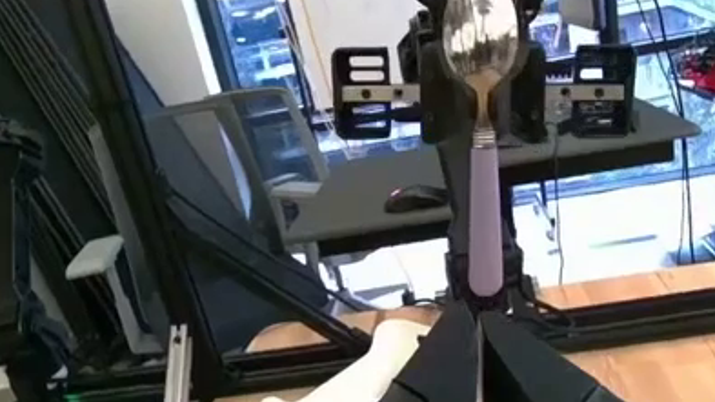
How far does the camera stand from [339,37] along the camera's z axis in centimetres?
325.7

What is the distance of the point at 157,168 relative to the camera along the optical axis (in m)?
0.699

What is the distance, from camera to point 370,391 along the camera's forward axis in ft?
1.934

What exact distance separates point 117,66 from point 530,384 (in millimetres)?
673

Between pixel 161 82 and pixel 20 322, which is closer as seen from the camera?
pixel 20 322

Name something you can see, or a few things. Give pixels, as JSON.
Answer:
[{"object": "lilac-handled spoon", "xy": [479, 39]}]

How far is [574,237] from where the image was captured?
9.812 ft

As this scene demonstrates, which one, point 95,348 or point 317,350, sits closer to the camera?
point 317,350

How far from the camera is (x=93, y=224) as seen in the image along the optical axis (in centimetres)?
287.9

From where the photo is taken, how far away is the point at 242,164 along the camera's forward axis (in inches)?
91.14

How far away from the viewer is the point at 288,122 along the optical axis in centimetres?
228.1

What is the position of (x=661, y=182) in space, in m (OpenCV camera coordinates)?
(1.832, -0.113, 3.365)

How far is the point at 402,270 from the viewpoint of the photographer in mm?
2648

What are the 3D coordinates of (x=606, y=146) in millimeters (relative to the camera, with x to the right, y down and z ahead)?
(436, -96, 990)

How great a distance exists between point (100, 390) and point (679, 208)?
303.6 centimetres

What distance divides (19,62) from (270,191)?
4.757ft

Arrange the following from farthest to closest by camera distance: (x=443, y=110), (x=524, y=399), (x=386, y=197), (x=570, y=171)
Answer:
(x=386, y=197) → (x=570, y=171) → (x=443, y=110) → (x=524, y=399)

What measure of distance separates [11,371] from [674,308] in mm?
840
